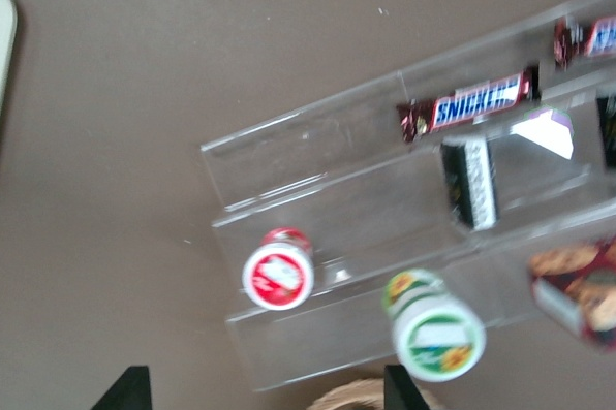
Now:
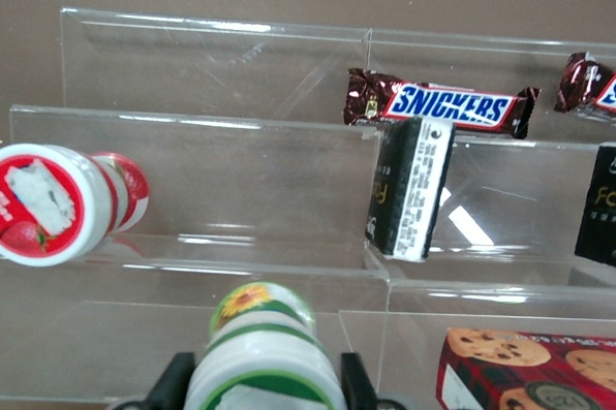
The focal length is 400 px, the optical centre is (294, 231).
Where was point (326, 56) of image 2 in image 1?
[374, 101]
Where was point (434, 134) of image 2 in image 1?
[476, 149]
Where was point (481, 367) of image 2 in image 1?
[552, 276]
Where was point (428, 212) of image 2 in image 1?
[489, 194]
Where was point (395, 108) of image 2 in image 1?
[438, 121]
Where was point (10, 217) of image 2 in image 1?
[270, 289]
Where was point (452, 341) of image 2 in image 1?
[530, 269]
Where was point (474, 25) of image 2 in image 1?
[473, 31]
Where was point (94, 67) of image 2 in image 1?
[229, 173]
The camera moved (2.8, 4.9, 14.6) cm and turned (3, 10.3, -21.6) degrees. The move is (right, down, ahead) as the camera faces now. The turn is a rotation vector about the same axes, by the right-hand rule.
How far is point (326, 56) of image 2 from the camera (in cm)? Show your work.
Match in image 1: (374, 101)
Lens distortion: small
With the camera's turn undone = (374, 101) rotated by (-3, -10.3, 21.6) degrees = (338, 150)
Shift in y = 150 - 56 = 94 px
Pixels from centre = 150 - 231 = -81 px
Depth = (focal length * move down - pixels from centre * move ahead) / shift = (400 * 4.9 - (-81) * 14.6) / 94 = (1960 - (-1182.6)) / 94 = 3142.6 / 94 = 33.4 cm
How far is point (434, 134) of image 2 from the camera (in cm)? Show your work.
Match in image 1: (476, 149)
Lens distortion: small
With the camera's turn undone = (476, 149) rotated by (-3, -10.3, 21.6) degrees = (408, 229)
Shift in y = 229 - 134 = 95 px
Pixels from centre = 229 - 231 = -2 px
Depth = (focal length * move down - pixels from centre * move ahead) / shift = (400 * 4.9 - (-2) * 14.6) / 95 = (1960 - (-29.2)) / 95 = 1989.2 / 95 = 20.9 cm
